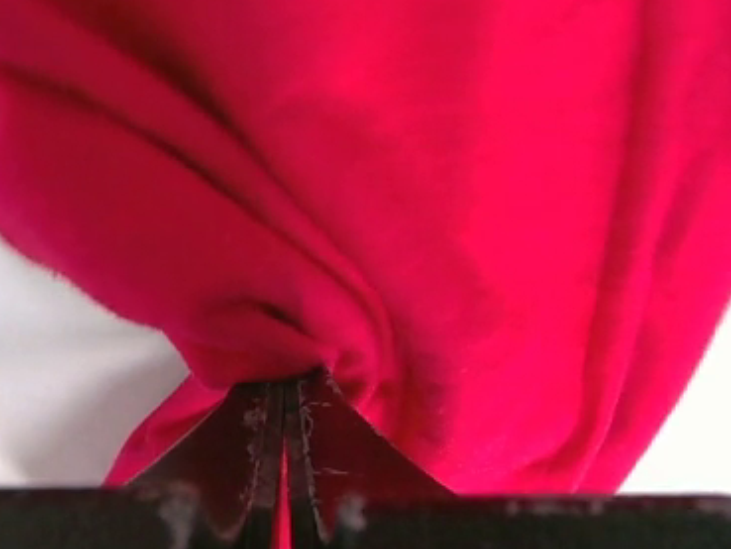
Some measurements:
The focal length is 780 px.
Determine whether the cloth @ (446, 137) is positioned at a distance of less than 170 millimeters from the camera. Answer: Yep
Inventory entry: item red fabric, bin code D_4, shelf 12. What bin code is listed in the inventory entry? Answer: D_4
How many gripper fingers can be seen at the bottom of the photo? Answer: Two gripper fingers can be seen.
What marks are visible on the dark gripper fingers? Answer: They have pale scratches and scuffed, worn edges.
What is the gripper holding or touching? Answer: It is pinching a piece of bright pinkish-red fabric.
